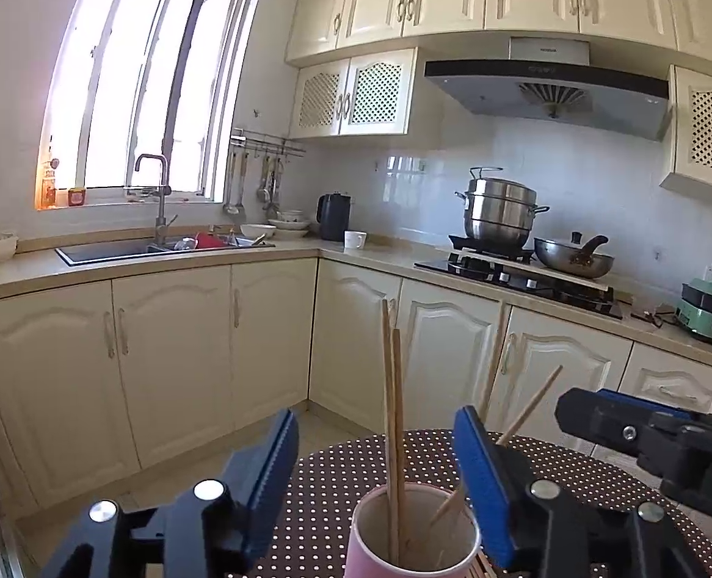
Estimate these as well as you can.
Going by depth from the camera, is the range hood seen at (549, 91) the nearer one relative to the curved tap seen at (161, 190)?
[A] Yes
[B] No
[A] Yes
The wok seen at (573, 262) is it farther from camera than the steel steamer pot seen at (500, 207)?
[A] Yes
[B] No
[B] No
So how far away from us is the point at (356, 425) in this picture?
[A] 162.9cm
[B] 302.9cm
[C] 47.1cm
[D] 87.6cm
[A] 162.9cm
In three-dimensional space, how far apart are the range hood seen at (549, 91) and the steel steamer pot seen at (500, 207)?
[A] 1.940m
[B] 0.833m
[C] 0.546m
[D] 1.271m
[C] 0.546m
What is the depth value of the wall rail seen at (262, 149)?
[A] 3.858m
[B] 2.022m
[B] 2.022m
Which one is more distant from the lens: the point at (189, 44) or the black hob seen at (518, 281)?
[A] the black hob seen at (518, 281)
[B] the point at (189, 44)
[B] the point at (189, 44)
